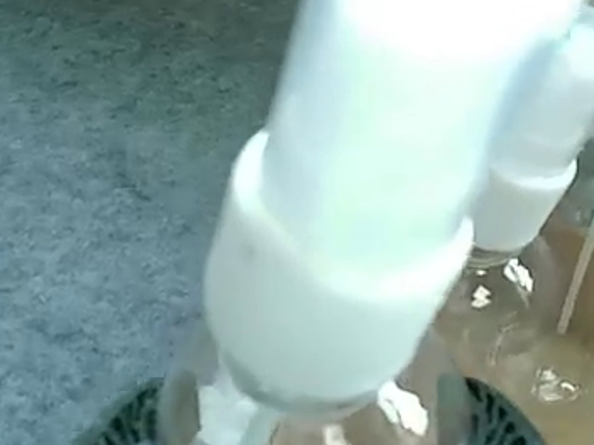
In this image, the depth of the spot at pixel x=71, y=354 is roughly 0.251 meters.
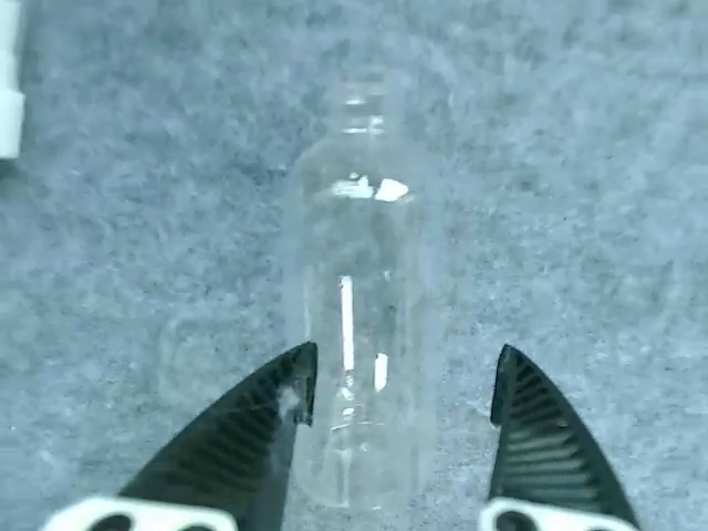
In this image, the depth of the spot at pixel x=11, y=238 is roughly 0.142 meters.
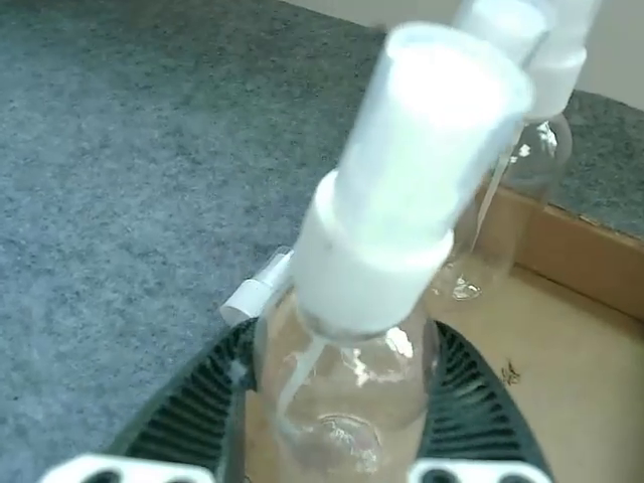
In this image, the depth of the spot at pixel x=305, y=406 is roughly 0.110 meters.
